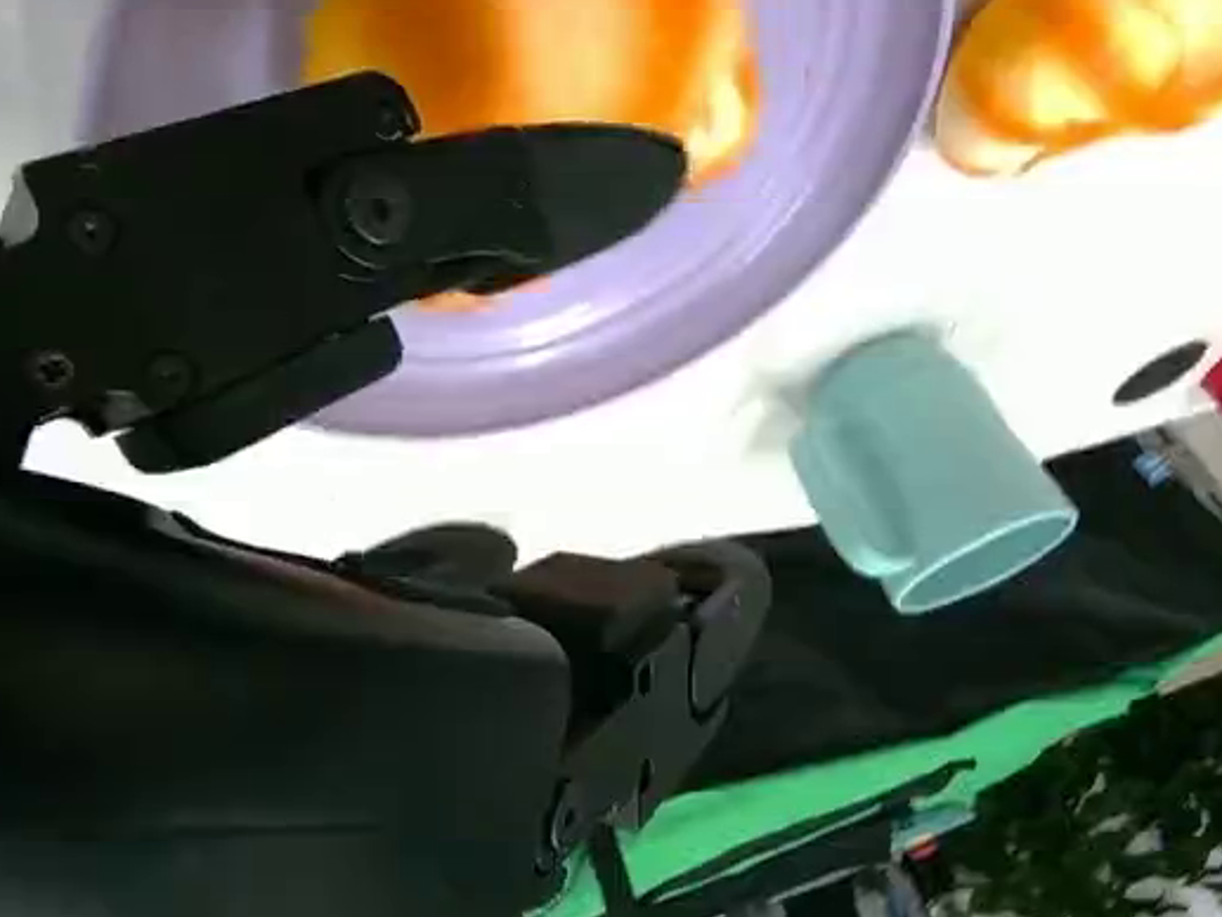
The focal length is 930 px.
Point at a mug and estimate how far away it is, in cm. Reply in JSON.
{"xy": [937, 506], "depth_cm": 34.7}
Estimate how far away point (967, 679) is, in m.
0.81
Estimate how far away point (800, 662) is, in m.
0.81
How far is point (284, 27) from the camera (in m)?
0.18
